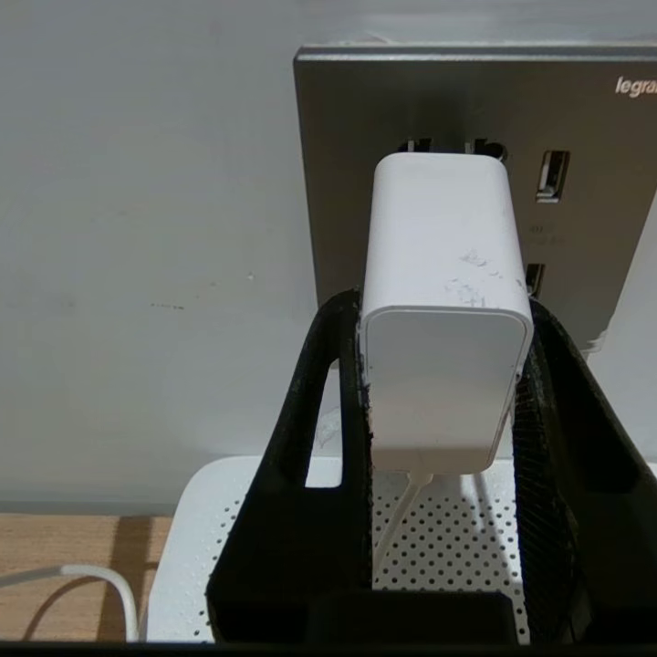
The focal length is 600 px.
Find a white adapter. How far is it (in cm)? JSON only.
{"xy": [437, 393], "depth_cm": 11.7}
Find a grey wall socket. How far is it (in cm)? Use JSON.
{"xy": [620, 201], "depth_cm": 14.4}
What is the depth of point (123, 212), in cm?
15.9
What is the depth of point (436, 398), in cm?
11.7
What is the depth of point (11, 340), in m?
0.193
